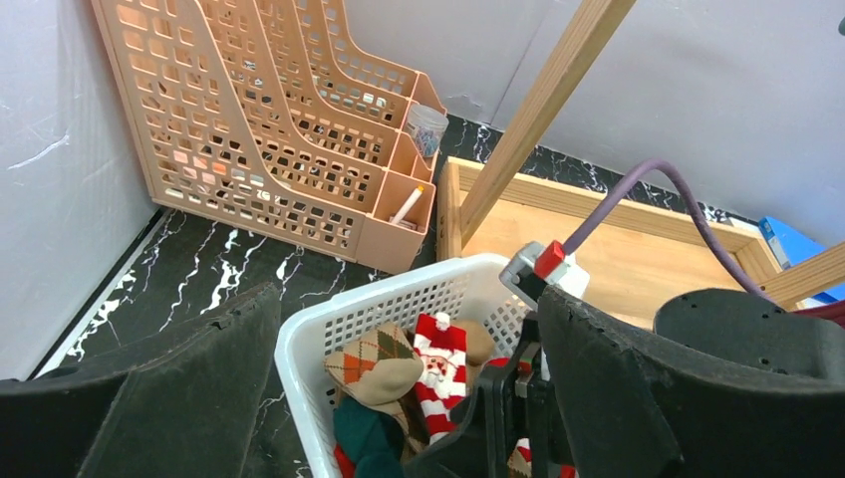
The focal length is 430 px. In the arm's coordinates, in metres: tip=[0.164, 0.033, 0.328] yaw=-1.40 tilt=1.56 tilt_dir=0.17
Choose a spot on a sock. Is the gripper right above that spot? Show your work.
Sock: pixel (438, 339)
Spot straight below the gripper: (329, 450)
Gap right in the picture ~ 0.099 m
Gap up in the picture ~ 0.118 m
Picture right, in the arm's axes = (cos(yaw), sin(yaw)) = (cos(-1.40), sin(-1.40)) = (0.170, -0.985)
Picture up, in the arm's axes = (-sin(yaw), cos(yaw)) = (0.985, 0.170)
Move = gap right * picture right + gap up * picture up = 0.099 * (0.170, -0.985) + 0.118 * (0.985, 0.170) = (0.133, -0.077) m
Goal = tip + move = (0.164, 0.033) + (0.133, -0.077) = (0.297, -0.044) m
Distance to move = sqrt(0.133**2 + (-0.077)**2) = 0.154 m
Lined up (within 0.02 m)? 0.154 >= 0.02, so no
